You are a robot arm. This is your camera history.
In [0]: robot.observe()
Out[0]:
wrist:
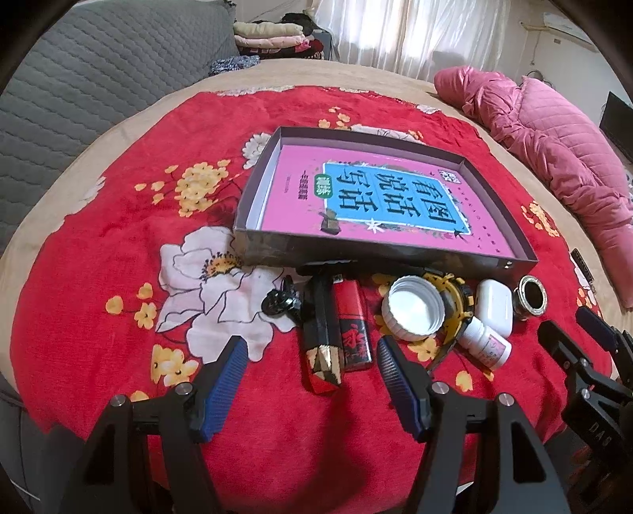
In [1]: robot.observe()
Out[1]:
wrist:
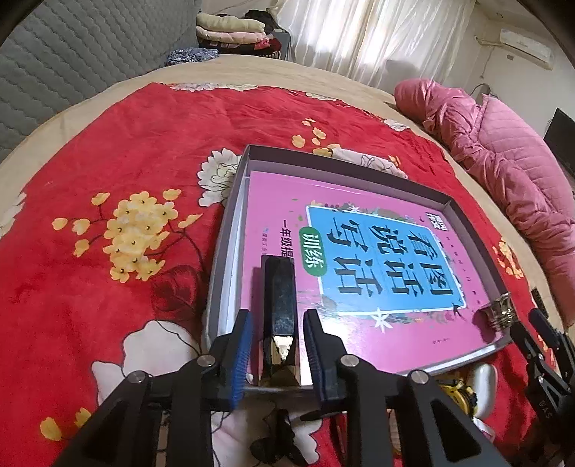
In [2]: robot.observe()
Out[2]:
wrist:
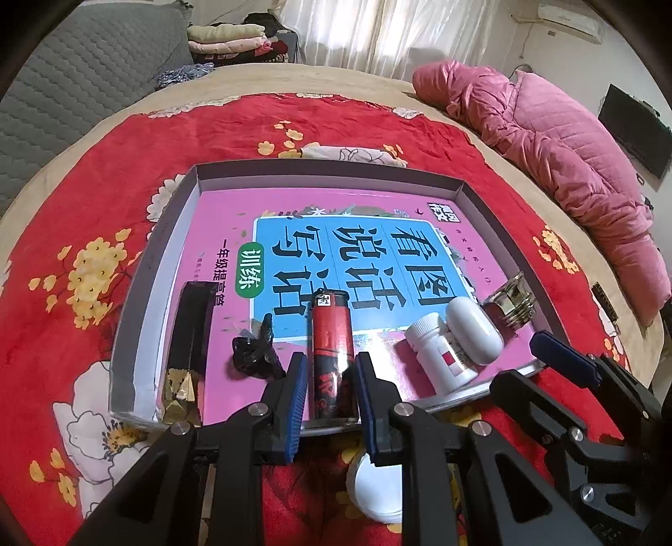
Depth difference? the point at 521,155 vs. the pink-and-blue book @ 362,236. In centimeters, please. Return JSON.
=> {"estimate_cm": 29.5}
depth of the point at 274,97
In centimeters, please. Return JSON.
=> {"estimate_cm": 43.5}
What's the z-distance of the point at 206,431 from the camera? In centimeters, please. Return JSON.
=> {"estimate_cm": 6.9}
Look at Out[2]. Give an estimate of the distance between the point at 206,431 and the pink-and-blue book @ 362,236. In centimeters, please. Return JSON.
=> {"estimate_cm": 18.0}
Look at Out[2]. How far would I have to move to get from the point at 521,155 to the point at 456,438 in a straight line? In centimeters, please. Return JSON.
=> {"estimate_cm": 79.1}
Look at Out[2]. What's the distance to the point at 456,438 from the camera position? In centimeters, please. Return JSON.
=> {"estimate_cm": 6.7}
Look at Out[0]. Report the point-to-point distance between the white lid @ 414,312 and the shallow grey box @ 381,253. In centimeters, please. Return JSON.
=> {"estimate_cm": 5.3}
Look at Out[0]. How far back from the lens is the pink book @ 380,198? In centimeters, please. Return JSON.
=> {"estimate_cm": 24.9}
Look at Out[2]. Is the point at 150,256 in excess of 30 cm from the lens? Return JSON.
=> {"estimate": false}
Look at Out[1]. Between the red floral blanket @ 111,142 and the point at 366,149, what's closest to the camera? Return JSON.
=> {"estimate": "red floral blanket @ 111,142"}
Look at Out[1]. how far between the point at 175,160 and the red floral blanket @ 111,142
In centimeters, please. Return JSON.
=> {"estimate_cm": 12.1}
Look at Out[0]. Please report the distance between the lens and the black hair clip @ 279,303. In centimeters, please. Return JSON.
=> {"estimate_cm": 17.2}
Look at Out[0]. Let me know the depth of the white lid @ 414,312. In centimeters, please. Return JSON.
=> {"estimate_cm": 17.8}
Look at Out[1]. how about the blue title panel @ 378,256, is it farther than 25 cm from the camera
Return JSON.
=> {"estimate": false}
